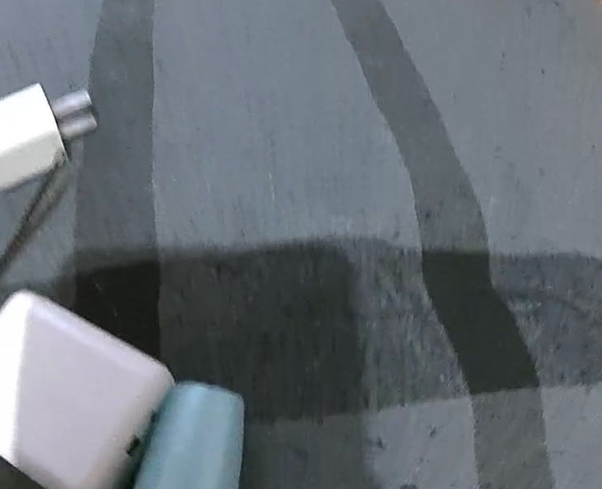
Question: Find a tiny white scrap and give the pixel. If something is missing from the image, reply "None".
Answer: None

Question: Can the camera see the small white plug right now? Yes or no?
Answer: yes

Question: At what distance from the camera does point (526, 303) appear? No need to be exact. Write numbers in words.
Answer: one hundred sixty-two millimetres

